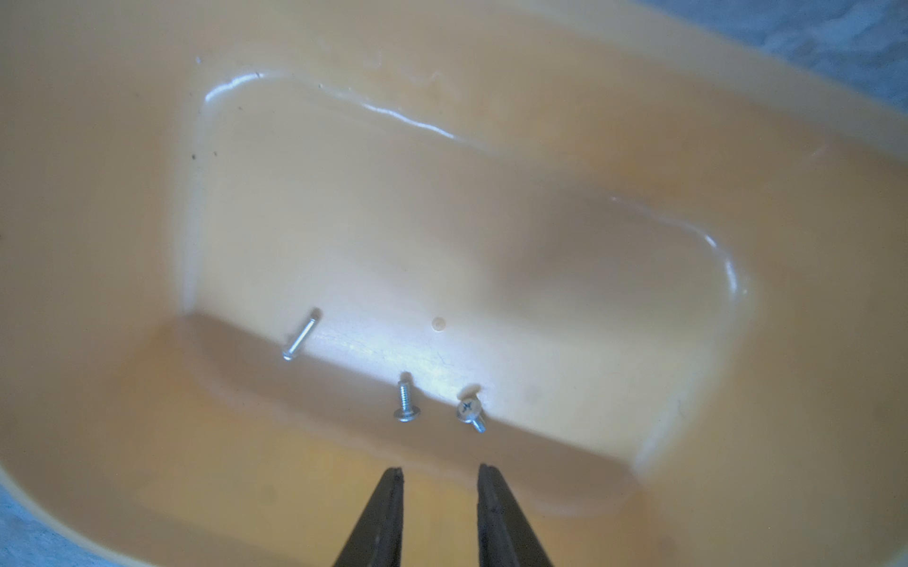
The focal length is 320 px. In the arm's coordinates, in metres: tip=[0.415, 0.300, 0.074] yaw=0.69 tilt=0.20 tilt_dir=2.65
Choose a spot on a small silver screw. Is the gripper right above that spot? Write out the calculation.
Small silver screw: pixel (408, 412)
Going straight down, the gripper lands at: (451, 384)
Offset right in the image ≈ -0.021 m
Offset up in the image ≈ -0.014 m
Image right, in the arm's axes = (cos(yaw), sin(yaw)) = (cos(0.69), sin(0.69)) = (0.771, 0.637)
Image up, in the arm's axes = (-sin(yaw), cos(yaw)) = (-0.637, 0.771)
Move = offset right * image right + offset up * image up = -0.021 * (0.771, 0.637) + (-0.014) * (-0.637, 0.771) = (-0.007, -0.024) m
Goal = tip + move = (0.415, 0.300) + (-0.007, -0.024) = (0.408, 0.276) m
Length of the move = sqrt((-0.007)^2 + (-0.024)^2) = 0.025 m
Lined up (within 0.02 m)? 0.025 >= 0.02, so no
